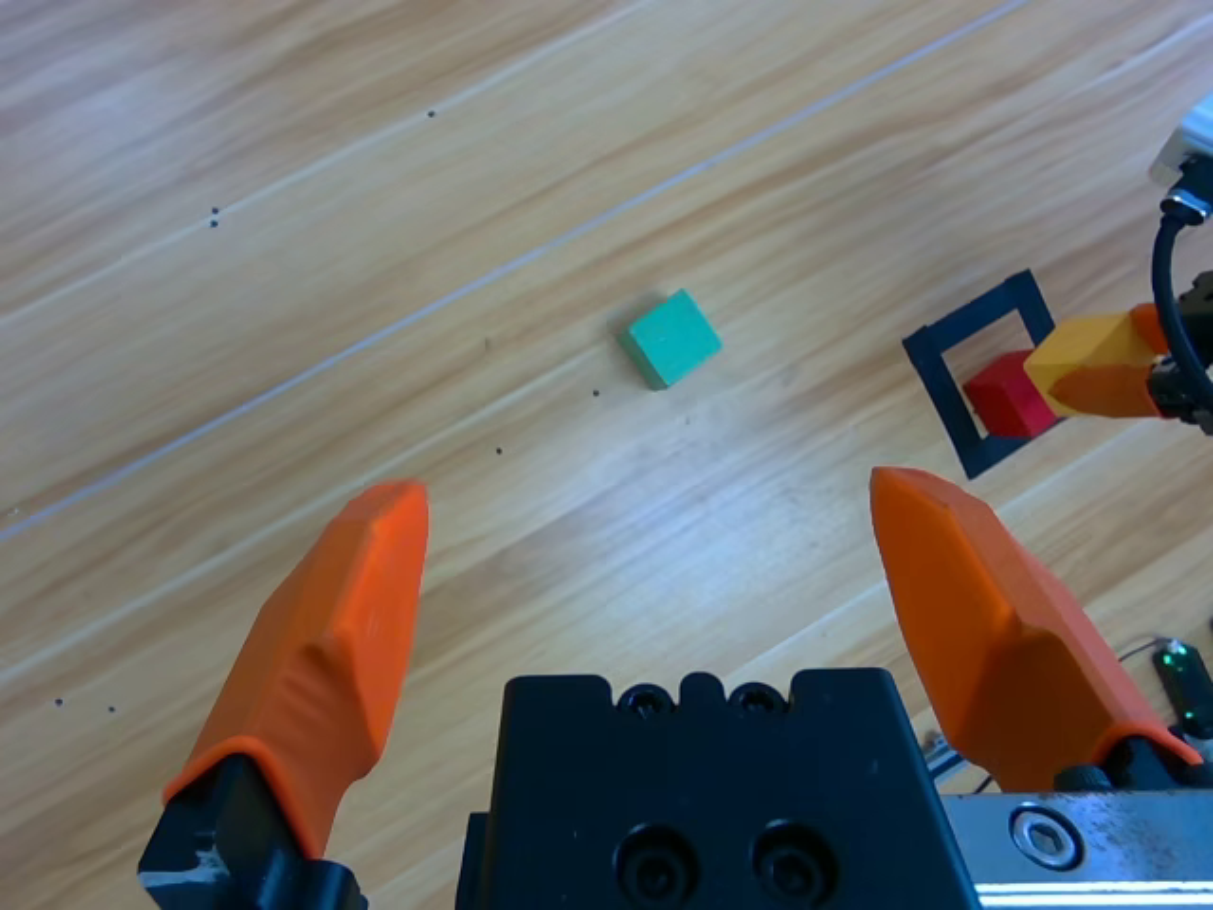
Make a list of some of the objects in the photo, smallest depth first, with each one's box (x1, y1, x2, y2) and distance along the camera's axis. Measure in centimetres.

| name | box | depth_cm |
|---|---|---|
| green cube | [620, 290, 722, 391] | 41.1 |
| red cube | [963, 351, 1058, 438] | 44.8 |
| black square frame | [902, 271, 1054, 480] | 48.5 |

